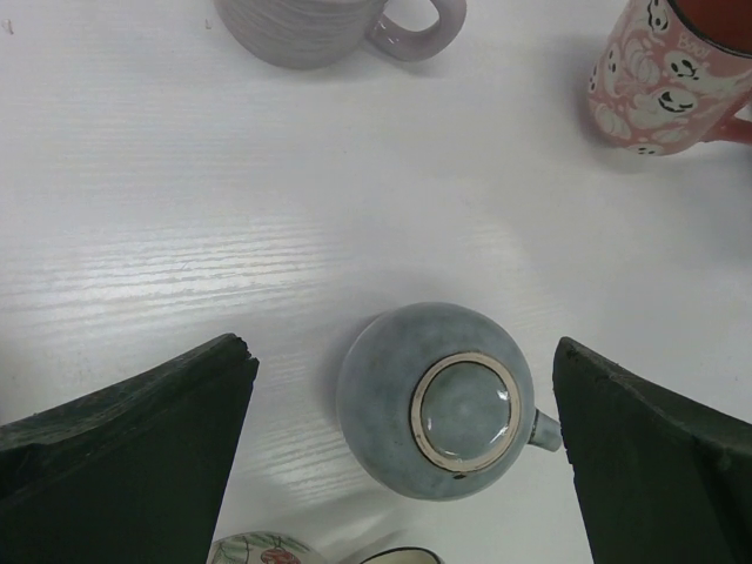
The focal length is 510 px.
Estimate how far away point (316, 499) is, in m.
0.285
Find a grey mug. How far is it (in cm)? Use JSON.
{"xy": [300, 34], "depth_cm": 24.7}
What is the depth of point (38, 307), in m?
0.243
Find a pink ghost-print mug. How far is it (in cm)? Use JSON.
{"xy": [697, 53], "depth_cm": 23.6}
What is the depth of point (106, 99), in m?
0.257
